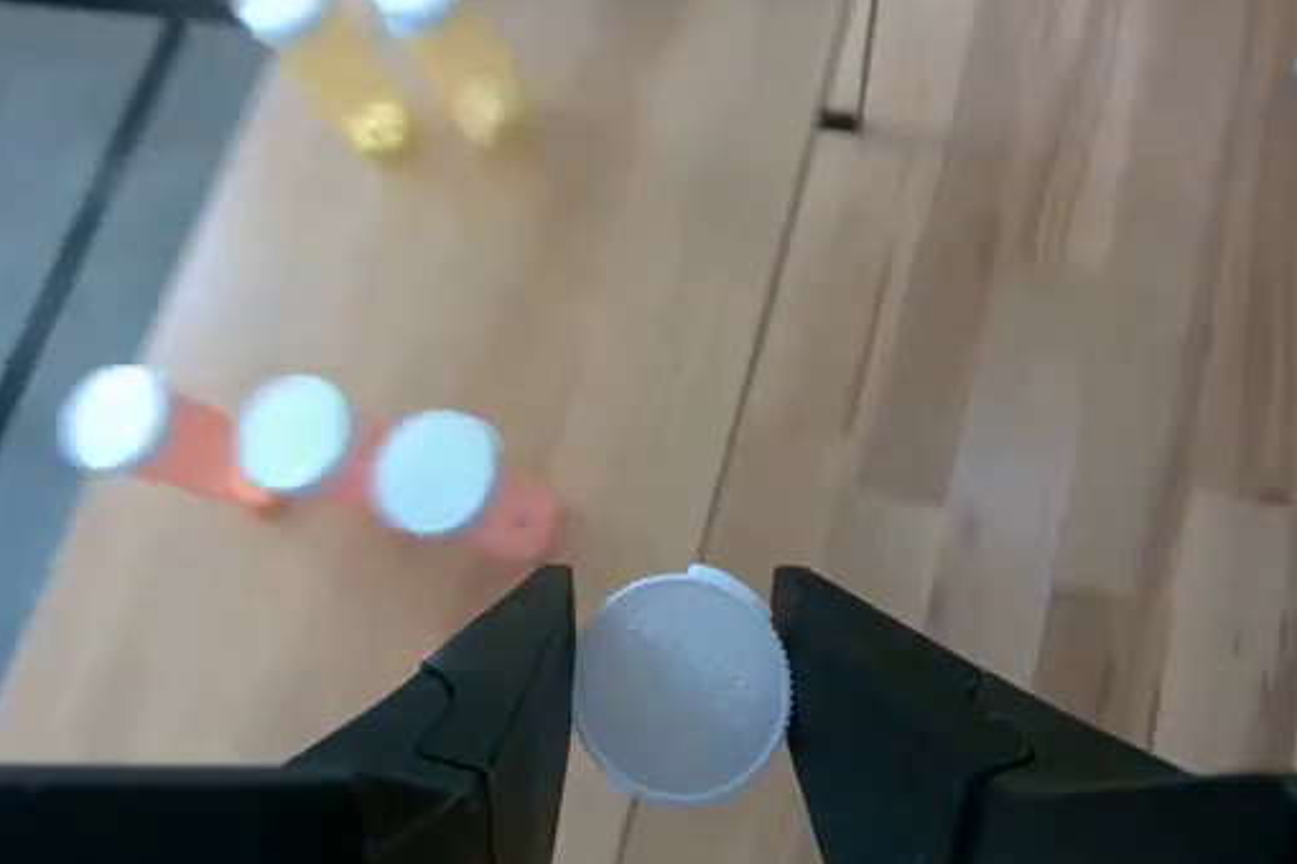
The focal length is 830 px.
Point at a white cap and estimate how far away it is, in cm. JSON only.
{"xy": [684, 686], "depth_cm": 9.4}
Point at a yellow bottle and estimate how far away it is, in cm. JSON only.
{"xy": [314, 36], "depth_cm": 22.5}
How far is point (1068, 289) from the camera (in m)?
0.36
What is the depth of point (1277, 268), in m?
0.34
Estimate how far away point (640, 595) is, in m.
0.10
